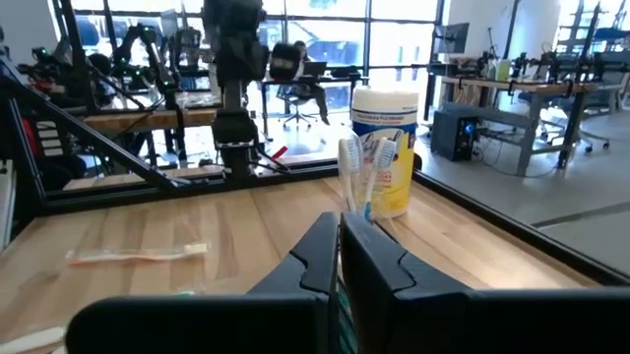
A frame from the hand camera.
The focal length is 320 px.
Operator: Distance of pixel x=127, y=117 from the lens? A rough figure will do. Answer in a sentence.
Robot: Pixel x=127, y=117 sits about 1.5 metres away.
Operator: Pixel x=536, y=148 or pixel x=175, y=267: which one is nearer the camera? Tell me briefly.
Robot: Pixel x=175, y=267, it seems.
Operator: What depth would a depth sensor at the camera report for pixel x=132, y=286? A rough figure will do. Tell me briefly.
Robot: Close to 0.4 metres.
